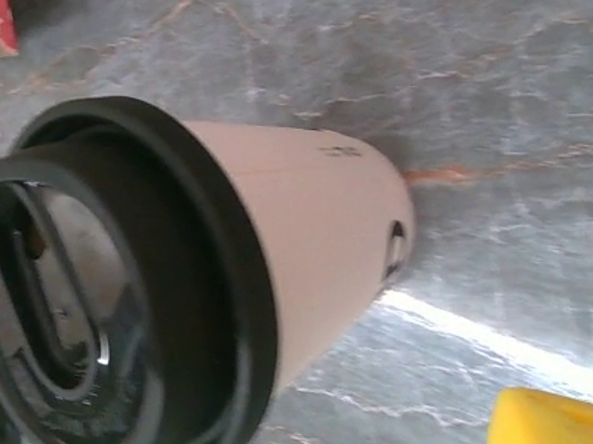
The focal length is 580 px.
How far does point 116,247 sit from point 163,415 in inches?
1.22

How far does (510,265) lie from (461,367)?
4.0 cm

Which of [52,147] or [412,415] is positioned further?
[412,415]

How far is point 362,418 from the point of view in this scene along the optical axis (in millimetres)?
228

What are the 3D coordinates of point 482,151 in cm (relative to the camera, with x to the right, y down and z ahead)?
(5.7, -2.2, 18.6)

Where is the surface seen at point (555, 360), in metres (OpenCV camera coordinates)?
(0.078, 0.042, 0.186)

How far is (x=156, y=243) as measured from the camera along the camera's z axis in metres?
0.10

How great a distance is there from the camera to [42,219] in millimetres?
111

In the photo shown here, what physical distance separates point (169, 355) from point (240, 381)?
1.6cm

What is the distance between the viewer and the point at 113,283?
10.2 cm

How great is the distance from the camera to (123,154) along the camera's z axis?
10.9cm

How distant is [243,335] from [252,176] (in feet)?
0.11

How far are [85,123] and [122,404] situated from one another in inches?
2.29

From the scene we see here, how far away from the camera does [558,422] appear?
0.08m

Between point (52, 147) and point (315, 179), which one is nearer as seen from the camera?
point (52, 147)

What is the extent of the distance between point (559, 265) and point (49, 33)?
10.24 inches

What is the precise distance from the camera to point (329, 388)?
0.766ft

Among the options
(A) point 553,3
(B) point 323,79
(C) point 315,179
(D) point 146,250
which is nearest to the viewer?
(D) point 146,250

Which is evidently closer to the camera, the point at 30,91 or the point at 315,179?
the point at 315,179

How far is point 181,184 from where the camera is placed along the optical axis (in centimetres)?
10.7

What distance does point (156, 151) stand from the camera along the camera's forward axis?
0.11 metres

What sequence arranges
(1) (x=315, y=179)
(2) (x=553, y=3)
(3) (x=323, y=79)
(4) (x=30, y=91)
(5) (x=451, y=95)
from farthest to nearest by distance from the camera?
(4) (x=30, y=91) → (3) (x=323, y=79) → (5) (x=451, y=95) → (2) (x=553, y=3) → (1) (x=315, y=179)

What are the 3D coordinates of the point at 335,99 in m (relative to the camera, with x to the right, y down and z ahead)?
(0.014, -0.044, 0.209)
